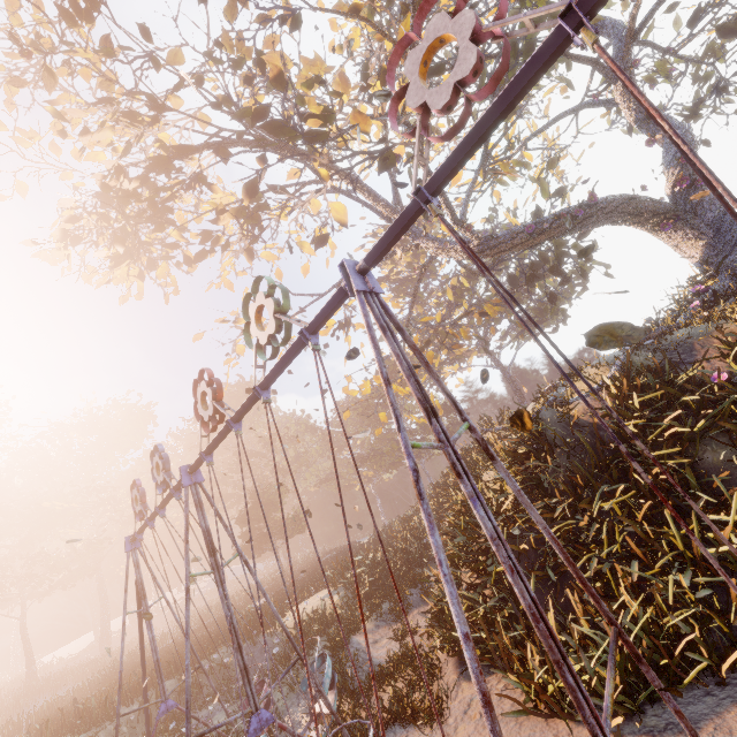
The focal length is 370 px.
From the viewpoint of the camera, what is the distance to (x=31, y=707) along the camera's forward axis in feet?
109

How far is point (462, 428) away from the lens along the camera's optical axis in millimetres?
3539

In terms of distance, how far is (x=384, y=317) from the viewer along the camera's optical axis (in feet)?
12.2

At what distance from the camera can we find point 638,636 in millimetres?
5699

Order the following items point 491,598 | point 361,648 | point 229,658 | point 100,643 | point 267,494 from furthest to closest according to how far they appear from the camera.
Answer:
point 100,643 > point 267,494 > point 229,658 > point 361,648 > point 491,598

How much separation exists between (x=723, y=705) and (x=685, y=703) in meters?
0.43

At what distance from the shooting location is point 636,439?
9.14 ft

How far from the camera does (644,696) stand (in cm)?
483

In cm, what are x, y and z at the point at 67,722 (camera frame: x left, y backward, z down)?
(1307, -1600, 1538)

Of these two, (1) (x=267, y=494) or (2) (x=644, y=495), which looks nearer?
(2) (x=644, y=495)

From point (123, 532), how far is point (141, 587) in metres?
64.4

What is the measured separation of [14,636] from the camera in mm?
68312

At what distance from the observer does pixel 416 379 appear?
11.5 ft

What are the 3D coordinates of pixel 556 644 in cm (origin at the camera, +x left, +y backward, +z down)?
(-141, -276, 206)

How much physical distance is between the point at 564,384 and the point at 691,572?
832 cm

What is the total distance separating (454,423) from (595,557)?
1560 inches

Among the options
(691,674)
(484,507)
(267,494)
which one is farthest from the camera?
(267,494)

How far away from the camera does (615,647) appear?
317cm

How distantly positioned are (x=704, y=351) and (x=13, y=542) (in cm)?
6805

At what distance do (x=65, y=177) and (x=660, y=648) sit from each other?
2438cm

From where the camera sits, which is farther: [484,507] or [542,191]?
[542,191]

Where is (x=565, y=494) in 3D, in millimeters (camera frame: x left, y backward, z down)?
(-4568, -8523, 2917)

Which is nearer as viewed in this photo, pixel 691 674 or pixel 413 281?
pixel 691 674
